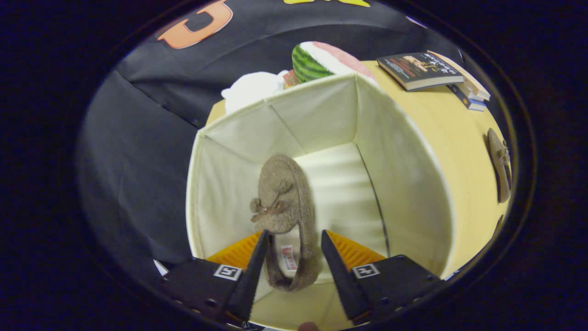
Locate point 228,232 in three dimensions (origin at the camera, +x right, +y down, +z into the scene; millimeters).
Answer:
(-85, 89, 149)

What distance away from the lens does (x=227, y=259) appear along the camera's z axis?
0.245 ft

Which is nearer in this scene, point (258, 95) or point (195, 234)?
point (195, 234)

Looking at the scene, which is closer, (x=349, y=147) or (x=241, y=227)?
(x=241, y=227)

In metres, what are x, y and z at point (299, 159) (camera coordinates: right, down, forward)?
(0.002, -0.019, 0.284)

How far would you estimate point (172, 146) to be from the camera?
0.55 meters

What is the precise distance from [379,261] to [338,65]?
30.6 centimetres

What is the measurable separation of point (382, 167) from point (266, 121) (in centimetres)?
15.5

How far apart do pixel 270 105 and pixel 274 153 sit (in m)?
0.12

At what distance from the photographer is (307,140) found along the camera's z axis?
0.23 m

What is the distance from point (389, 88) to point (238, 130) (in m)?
0.40

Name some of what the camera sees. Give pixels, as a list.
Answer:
- shoe (286, 215)

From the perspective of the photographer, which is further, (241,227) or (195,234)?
(241,227)

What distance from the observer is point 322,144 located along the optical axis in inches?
9.94

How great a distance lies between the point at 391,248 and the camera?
14.8 cm

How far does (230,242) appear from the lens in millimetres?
143

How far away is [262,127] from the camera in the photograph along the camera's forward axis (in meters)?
0.18

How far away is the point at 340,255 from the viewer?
0.279ft
